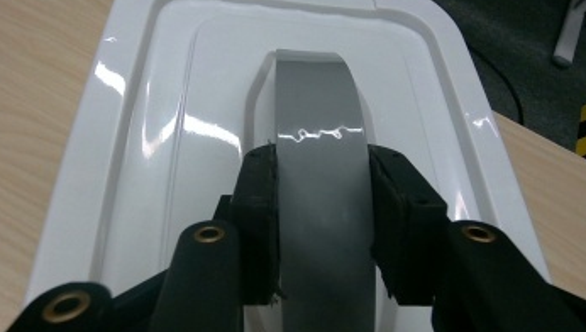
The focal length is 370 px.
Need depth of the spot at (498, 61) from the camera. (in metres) Roughly 1.354 metres from the viewpoint.
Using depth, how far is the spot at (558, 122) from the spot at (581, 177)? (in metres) About 1.151 metres, straight-line.
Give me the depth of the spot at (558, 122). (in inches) Maybe 50.1 inches.
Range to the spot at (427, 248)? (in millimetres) About 76 millimetres from the camera.
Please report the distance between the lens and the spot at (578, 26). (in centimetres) Roughly 149.6 centimetres from the viewpoint.
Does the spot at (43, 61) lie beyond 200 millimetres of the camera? yes
